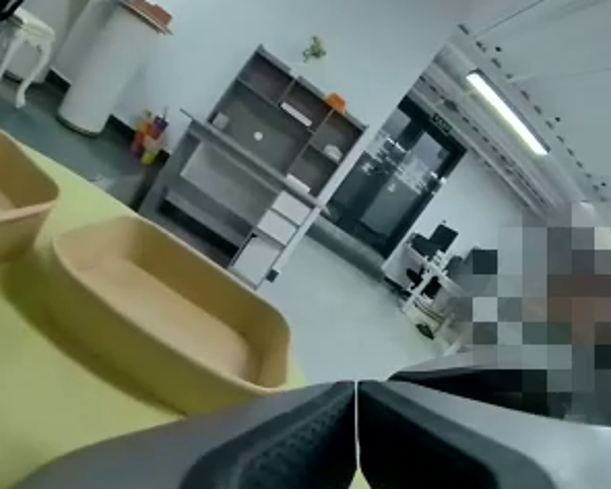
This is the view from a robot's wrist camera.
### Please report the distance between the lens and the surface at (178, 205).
Around 205.9 cm.

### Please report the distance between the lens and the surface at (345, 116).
Around 188.7 cm.

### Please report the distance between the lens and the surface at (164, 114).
Around 187.8 cm.

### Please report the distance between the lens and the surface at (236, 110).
Around 190.3 cm.

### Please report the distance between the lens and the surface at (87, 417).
Around 13.2 cm.

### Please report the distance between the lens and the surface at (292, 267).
Around 281.3 cm.

